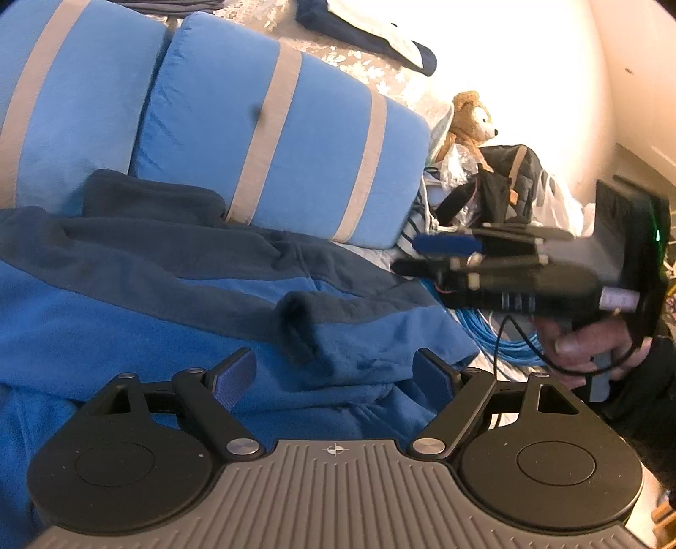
The spot at pixel x=111, y=336 and the teddy bear at x=469, y=123 differ in depth, and the closer of them is the spot at pixel x=111, y=336.
Seen from the camera, the black bag at x=507, y=181 lies at a depth of 78.5 cm.
The navy cuff at x=300, y=325 appears at a camera distance of 29.0 cm.
The Euclidean distance from the spot at pixel x=111, y=336 to the navy cuff at x=300, y=325 measures 17.2 cm.
Of the spot at pixel x=294, y=320 and the spot at pixel x=247, y=99, the one with the larger depth is the spot at pixel x=247, y=99.
In camera coordinates, the spot at pixel x=535, y=65 has a depth of 103.1 cm.
